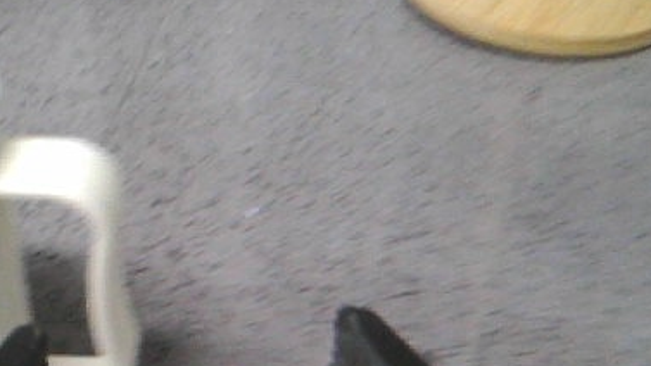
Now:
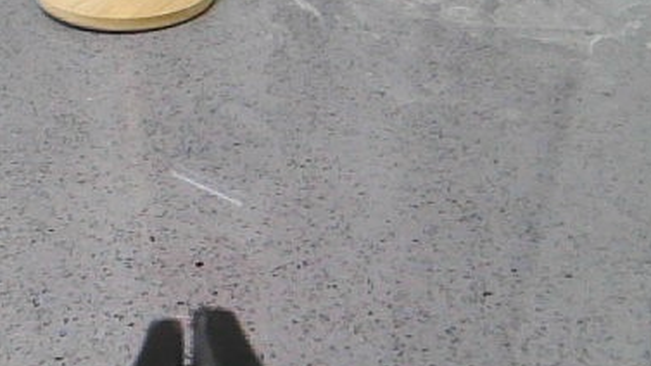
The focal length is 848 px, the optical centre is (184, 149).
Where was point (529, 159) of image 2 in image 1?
out of view
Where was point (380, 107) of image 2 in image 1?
out of view
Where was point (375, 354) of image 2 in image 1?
out of view
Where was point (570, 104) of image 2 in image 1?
out of view
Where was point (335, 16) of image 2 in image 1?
out of view
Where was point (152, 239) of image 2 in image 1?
out of view
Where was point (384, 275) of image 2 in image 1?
out of view
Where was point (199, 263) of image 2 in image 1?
out of view
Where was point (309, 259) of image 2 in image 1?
out of view
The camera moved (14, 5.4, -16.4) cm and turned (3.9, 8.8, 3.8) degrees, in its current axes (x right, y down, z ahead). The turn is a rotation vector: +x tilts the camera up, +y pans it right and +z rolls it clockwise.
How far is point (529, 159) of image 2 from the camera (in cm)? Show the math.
Same point in image 1: out of view, so can't triangulate
Estimated depth ≈ 41.6 cm
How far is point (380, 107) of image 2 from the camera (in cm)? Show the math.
Same point in image 1: out of view, so can't triangulate
Estimated depth ≈ 46.3 cm
